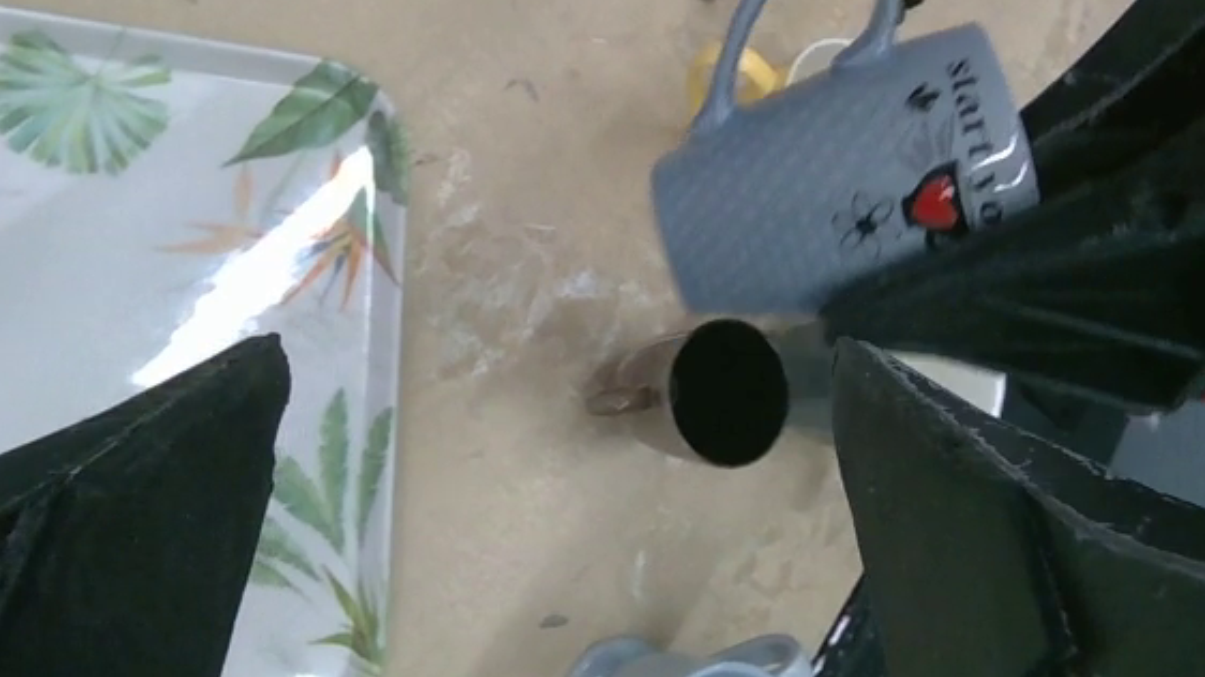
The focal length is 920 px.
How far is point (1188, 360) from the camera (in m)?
0.20
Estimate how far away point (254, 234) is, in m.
0.42
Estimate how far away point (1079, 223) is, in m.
0.19
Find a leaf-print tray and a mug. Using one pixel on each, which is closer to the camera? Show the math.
Leaf-print tray: at (88, 196), depth ~ 38.9 cm
Mug: at (822, 181), depth ~ 21.7 cm
Comparison: 21.7 < 38.9
Closer: mug
